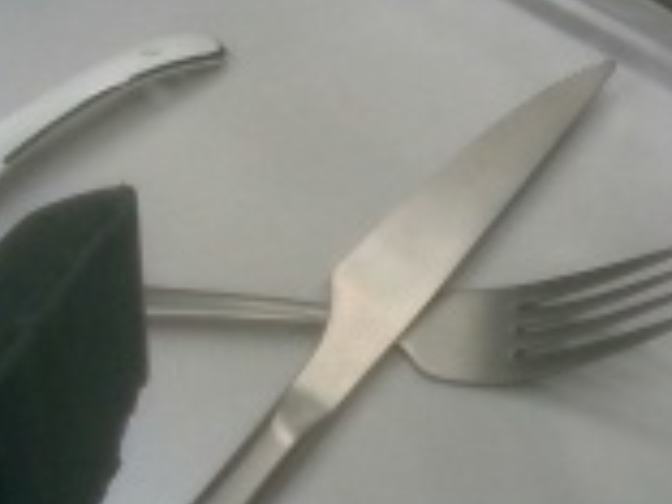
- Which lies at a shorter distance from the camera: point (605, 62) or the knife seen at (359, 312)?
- The knife seen at (359, 312).
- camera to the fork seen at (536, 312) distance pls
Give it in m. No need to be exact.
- 0.21 m.
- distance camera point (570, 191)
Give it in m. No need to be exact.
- 0.23 m.
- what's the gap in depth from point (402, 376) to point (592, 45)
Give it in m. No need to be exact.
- 0.05 m.
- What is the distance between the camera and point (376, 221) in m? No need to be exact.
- 0.23 m.
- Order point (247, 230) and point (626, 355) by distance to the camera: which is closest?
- Point (626, 355).
